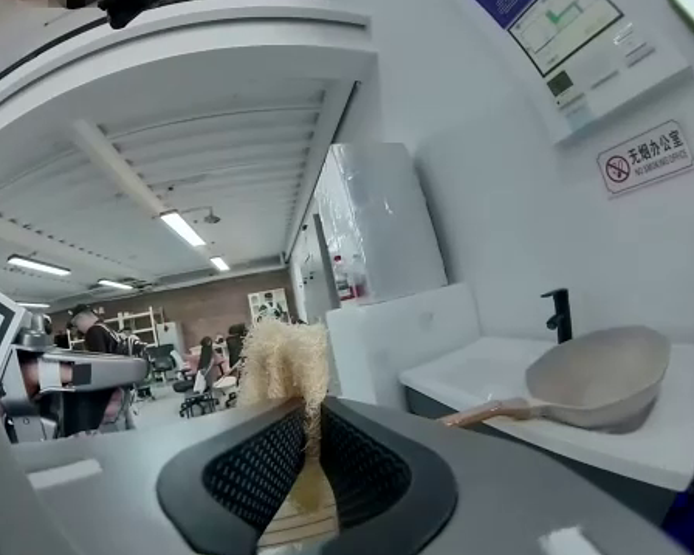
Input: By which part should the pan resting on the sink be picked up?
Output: By its wooden handle
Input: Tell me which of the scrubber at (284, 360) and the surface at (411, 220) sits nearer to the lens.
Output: the scrubber at (284, 360)
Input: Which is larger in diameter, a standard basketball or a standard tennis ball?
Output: A standard basketball
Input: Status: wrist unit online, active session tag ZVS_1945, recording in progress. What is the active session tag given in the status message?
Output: ZVS_1945
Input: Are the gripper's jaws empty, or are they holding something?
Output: The jaws are holding a pale, fibrous object.
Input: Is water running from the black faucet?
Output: No, it is not
